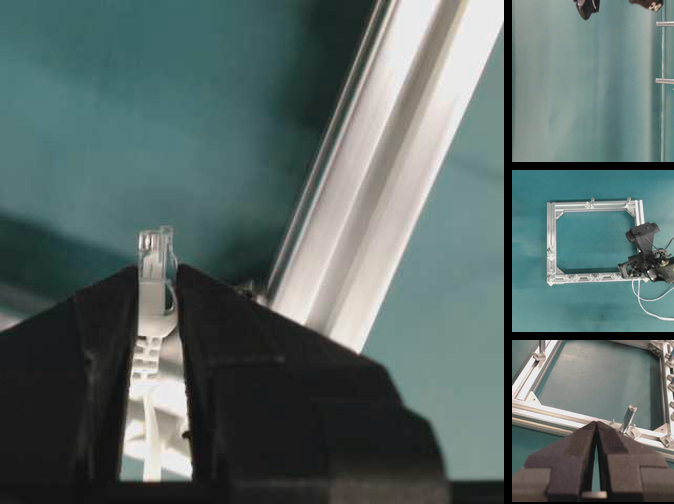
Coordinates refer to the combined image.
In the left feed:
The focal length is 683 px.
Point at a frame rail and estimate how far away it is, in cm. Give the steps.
Position in the image: (388, 179)
Edges: (335, 136), (435, 179)
Size in the image = sqrt((435 - 335)^2 + (179 - 136)^2) = 109 px
True size ≈ 3.0 cm
Depth = focal length * true size / size in the image = 683 * 3.0 / 109 = 18.8 cm
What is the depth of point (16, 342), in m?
0.095
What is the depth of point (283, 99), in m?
0.218
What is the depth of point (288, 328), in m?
0.104
